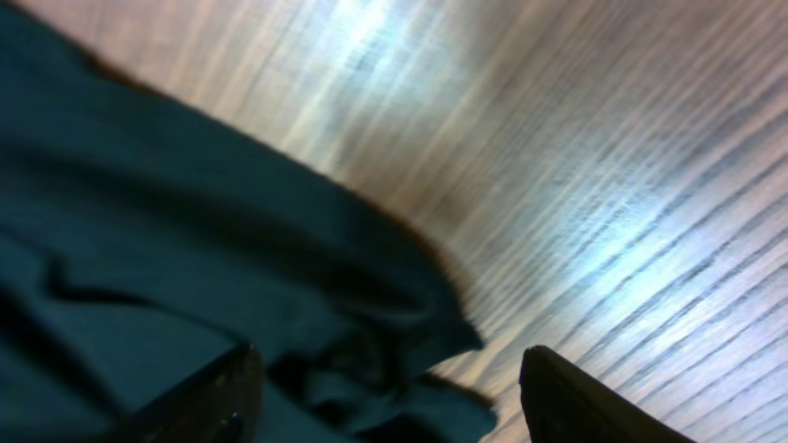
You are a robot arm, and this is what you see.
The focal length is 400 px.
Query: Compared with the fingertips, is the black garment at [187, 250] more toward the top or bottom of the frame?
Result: The black garment at [187, 250] is nearer the top of the frame than the fingertips.
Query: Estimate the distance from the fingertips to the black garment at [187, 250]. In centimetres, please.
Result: My estimate: 10 centimeters.
